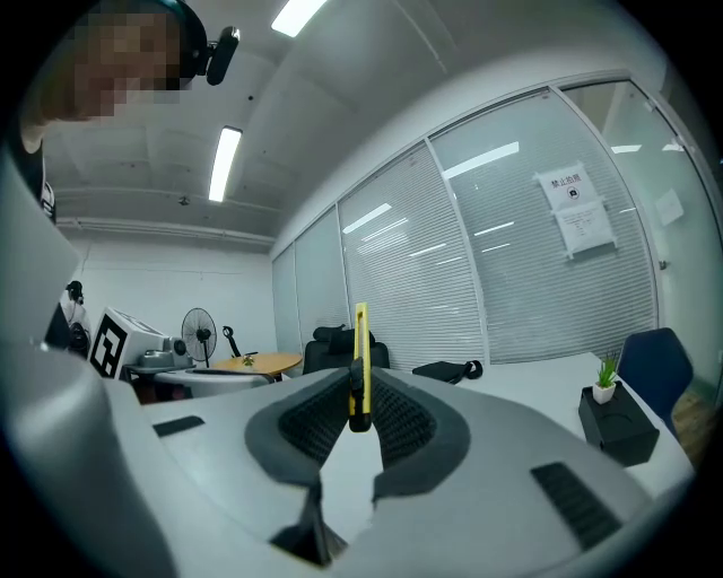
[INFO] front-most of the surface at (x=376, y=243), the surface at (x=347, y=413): The surface at (x=347, y=413).
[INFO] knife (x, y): (x=359, y=365)
